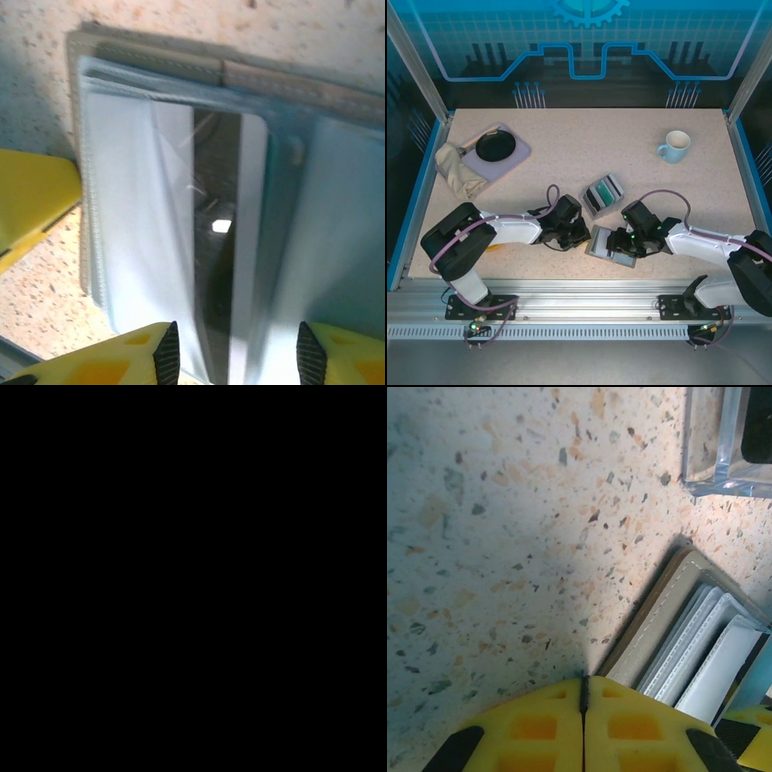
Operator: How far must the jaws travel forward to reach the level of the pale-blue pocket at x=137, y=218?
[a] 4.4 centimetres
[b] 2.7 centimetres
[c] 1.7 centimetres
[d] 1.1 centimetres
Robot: [b]
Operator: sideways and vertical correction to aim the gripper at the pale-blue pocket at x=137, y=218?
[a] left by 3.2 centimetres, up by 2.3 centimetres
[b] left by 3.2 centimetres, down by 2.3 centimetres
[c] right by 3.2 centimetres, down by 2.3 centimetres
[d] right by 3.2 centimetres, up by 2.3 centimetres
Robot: [a]
